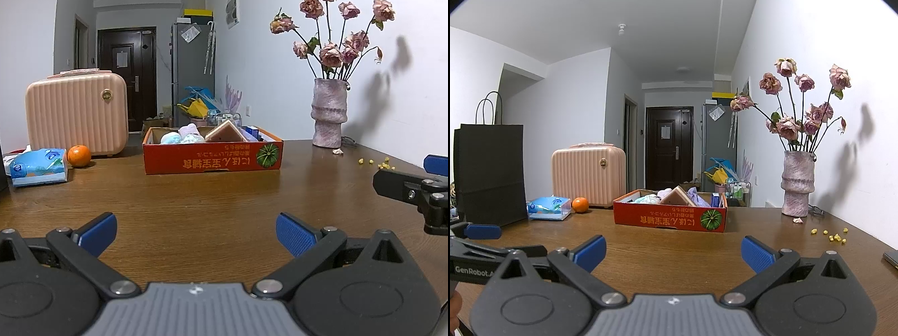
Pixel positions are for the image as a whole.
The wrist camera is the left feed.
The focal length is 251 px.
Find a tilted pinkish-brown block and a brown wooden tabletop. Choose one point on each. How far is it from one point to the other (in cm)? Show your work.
Tilted pinkish-brown block: at (227, 133), depth ≈ 54.9 cm
Brown wooden tabletop: at (198, 196), depth ≈ 44.7 cm
Difference across the image ≈ 13.8 cm
Depth difference = 54.9 − 44.7 = 10.2 cm
Distance = √(difference across the image² + depth difference²) = √(13.8² + 10.2²) = 17.2 cm
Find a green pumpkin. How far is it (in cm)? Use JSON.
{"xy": [268, 156], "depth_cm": 57.2}
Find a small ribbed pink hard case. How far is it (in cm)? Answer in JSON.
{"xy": [76, 114], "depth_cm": 62.6}
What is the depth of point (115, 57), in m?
4.522
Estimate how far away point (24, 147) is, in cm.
252.5
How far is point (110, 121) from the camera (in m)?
0.652
